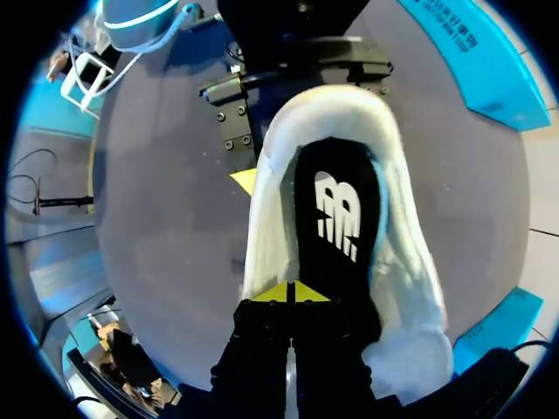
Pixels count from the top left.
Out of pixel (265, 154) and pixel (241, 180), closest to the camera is pixel (265, 154).
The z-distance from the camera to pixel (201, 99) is 161 millimetres.
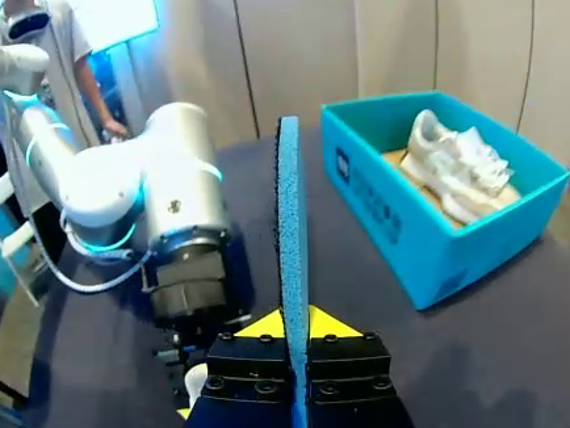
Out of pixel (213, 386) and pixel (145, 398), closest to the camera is pixel (213, 386).
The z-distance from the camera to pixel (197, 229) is 263 millimetres.
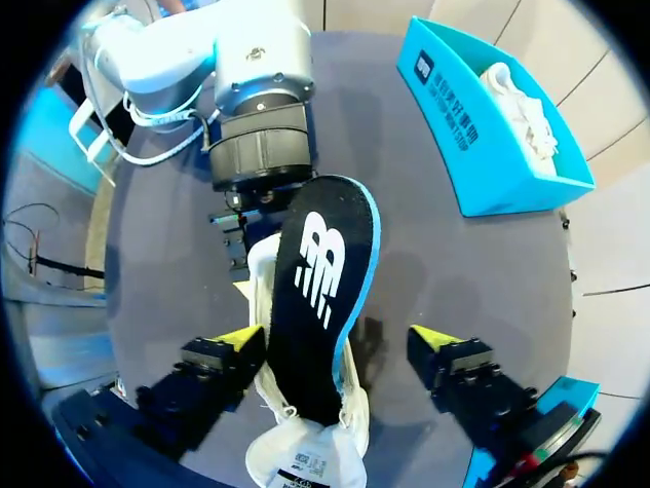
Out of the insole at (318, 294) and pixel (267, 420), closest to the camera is the insole at (318, 294).
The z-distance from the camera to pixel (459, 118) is 216 millimetres.
